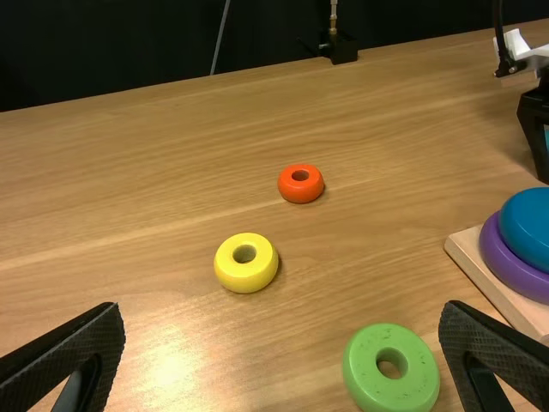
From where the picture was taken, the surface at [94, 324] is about 0.071 meters away.
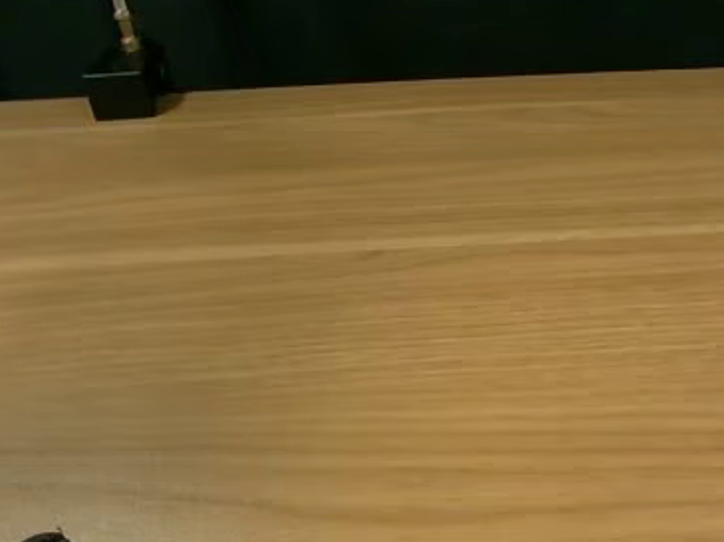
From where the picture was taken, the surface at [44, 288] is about 0.418 meters away.
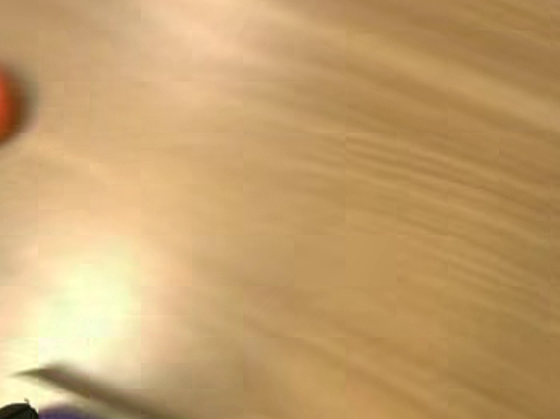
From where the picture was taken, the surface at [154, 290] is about 0.318 meters away.
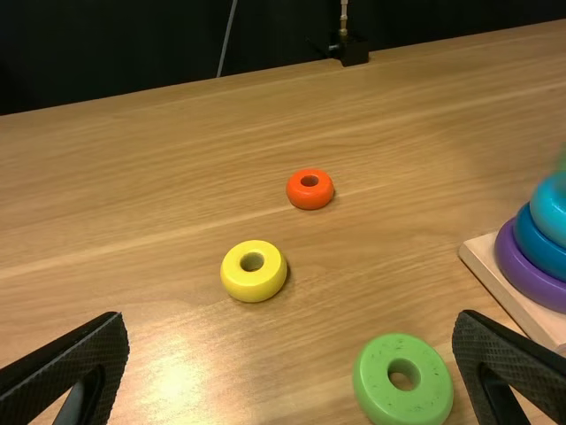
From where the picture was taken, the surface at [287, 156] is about 0.385 meters away.
